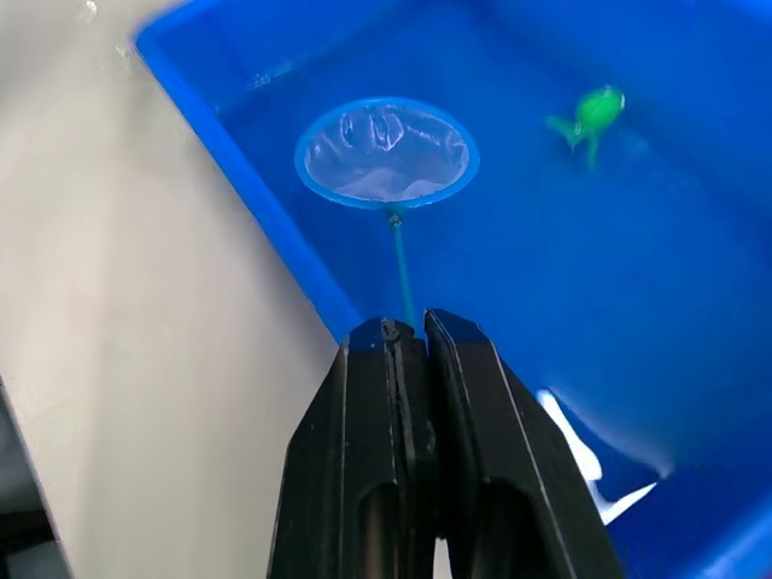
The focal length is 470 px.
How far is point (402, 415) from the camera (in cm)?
6.3
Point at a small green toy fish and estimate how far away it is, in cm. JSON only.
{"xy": [601, 105], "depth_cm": 21.1}
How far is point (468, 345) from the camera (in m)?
0.072
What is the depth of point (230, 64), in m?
0.261
